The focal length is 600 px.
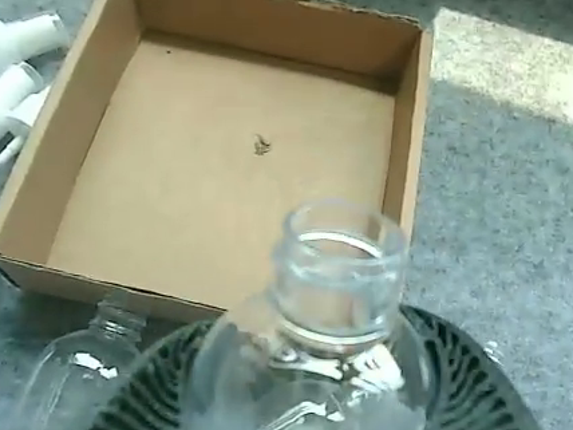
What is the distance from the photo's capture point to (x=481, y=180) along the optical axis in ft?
0.970

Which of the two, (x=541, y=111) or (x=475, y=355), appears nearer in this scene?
(x=475, y=355)

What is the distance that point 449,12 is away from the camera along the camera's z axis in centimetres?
34.6

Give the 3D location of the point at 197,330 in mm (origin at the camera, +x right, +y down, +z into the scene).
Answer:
(-16, 21, 112)

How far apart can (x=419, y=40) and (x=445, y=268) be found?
0.109 meters

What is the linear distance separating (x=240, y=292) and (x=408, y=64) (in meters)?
0.137

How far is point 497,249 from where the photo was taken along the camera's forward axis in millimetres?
279

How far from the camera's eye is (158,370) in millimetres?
101

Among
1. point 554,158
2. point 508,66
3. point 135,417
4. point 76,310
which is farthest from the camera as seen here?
point 508,66

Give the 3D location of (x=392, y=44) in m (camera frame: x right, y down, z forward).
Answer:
(0.053, -0.084, 0.296)

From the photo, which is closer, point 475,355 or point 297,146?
point 475,355

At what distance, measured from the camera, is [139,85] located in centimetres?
30.7

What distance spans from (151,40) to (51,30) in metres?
0.047

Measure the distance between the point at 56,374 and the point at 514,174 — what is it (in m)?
0.227

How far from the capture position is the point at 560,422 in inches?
9.66

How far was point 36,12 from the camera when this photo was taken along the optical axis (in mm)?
327

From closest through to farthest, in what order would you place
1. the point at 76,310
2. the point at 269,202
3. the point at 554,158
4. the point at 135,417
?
the point at 135,417 → the point at 76,310 → the point at 269,202 → the point at 554,158

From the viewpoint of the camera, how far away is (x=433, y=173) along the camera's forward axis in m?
0.296

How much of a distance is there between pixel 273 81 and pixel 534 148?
0.141m

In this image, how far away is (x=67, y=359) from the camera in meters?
0.249

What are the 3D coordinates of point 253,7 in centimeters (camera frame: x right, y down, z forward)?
(-1.6, -10.1, 29.6)

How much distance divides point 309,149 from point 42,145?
118 mm

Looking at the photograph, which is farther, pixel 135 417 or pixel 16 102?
pixel 16 102
